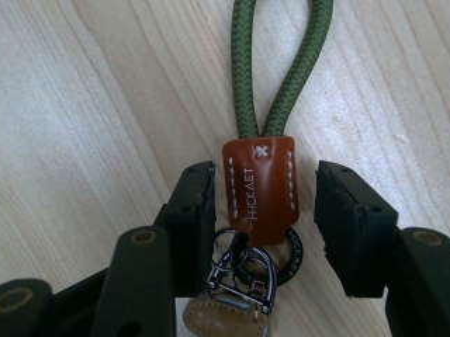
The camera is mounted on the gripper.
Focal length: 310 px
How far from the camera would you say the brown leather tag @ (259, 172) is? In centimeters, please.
approx. 10.4cm
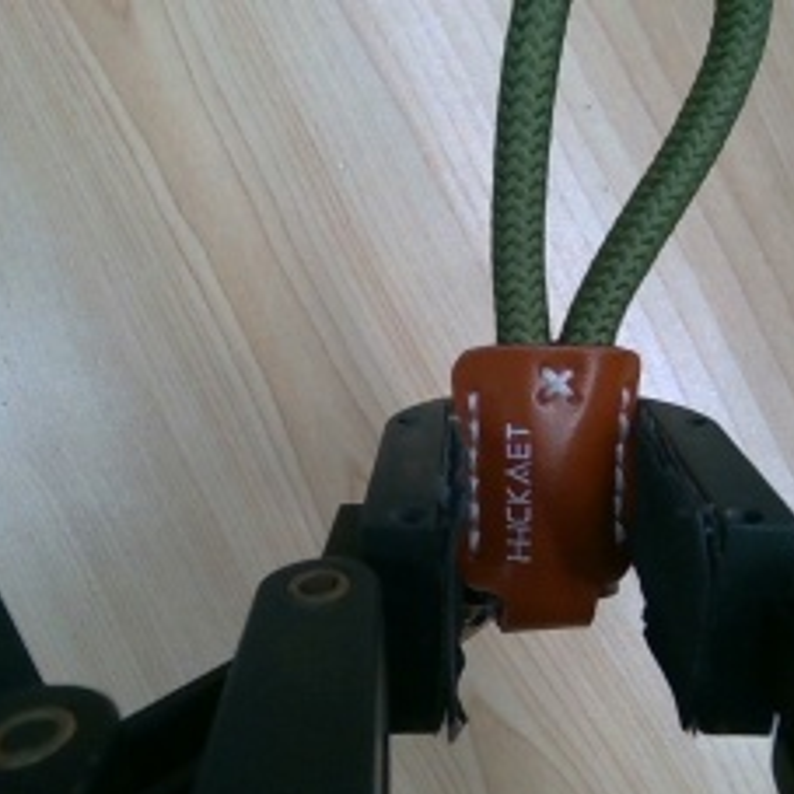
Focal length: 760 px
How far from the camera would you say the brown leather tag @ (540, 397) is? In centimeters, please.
approx. 8.8cm
